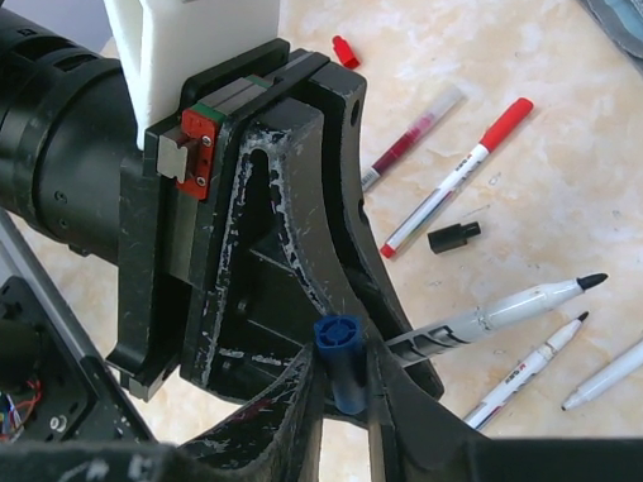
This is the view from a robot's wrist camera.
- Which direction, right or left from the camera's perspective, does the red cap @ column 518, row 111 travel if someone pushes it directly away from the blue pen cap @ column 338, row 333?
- Right.
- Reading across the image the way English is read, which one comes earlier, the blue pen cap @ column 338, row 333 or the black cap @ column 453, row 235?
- The blue pen cap.
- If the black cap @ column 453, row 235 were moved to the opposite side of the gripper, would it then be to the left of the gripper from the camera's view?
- Yes.
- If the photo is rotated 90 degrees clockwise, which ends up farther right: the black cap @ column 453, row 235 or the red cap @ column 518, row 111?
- The red cap.
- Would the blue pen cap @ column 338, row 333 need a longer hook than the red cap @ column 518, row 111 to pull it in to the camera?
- No.
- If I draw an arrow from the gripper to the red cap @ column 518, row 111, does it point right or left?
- Right.
